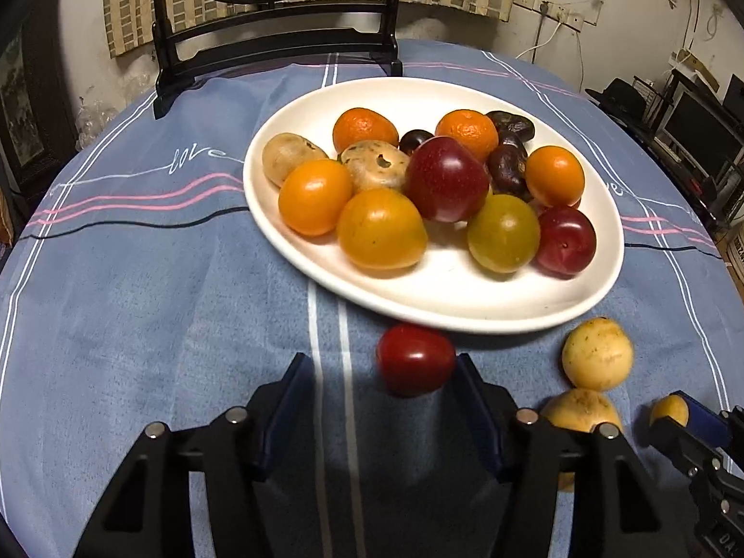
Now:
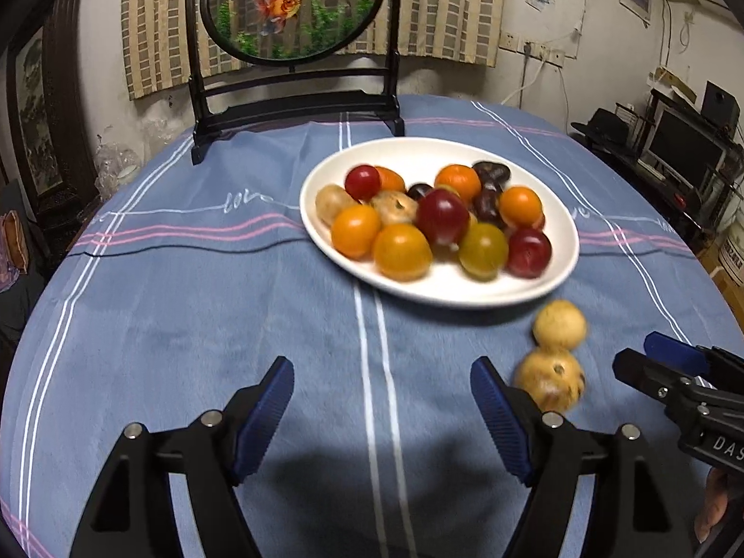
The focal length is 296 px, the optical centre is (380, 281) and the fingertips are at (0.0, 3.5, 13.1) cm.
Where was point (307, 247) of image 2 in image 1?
[249, 219]
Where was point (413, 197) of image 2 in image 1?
[405, 149]
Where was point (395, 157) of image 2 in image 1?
[385, 100]
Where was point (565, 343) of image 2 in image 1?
[607, 385]
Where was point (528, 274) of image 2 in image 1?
[563, 274]
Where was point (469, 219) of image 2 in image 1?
[486, 184]
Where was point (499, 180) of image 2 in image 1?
[522, 136]
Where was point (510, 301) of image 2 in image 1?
[537, 326]
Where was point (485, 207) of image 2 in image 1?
[505, 170]
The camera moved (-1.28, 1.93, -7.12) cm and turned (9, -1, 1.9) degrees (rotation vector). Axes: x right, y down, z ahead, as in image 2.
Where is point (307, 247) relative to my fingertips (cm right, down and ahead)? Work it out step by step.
In image 1: (249, 219)
Lens distortion: too large to triangulate
Estimated depth ~ 22.6 cm
Right of the camera ~ -5.7 cm
Down from the camera ~ -2.7 cm
Offset = (right, down, depth) - fingertips = (-5.7, -2.7, 22.6) - (0.0, 3.5, 13.1) = (-5.7, -6.2, 9.5) cm
If I closed now, would that point be between the fingertips? no
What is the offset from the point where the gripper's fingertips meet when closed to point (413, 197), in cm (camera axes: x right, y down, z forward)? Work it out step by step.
In image 1: (405, 149)
Lens distortion: small
Without the rotation = (405, 149) rotated by (-9, 1, -1.9) degrees = (405, 201)
Disparity in x = 405 - 413 = -8 px, too small to triangulate
Estimated depth ~ 25.7 cm
Right of the camera ~ 2.9 cm
Down from the camera ~ -7.6 cm
Offset = (right, down, depth) - fingertips = (2.9, -7.6, 25.7) - (0.0, 3.5, 13.1) = (2.9, -11.1, 12.6) cm
If I closed now, would that point be between the fingertips? no
